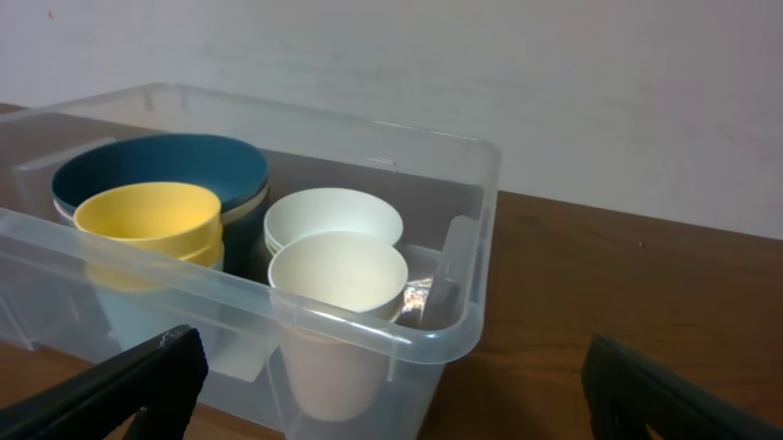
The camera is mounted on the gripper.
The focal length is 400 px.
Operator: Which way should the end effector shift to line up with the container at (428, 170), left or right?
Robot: Right
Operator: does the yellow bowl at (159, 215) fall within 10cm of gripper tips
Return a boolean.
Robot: False
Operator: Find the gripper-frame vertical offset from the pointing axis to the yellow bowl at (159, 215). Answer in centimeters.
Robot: Down by 3.3cm
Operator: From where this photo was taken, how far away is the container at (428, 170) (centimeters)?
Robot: 39.5cm
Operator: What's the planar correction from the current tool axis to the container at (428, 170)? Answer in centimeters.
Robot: Right by 3.8cm; down by 5.0cm
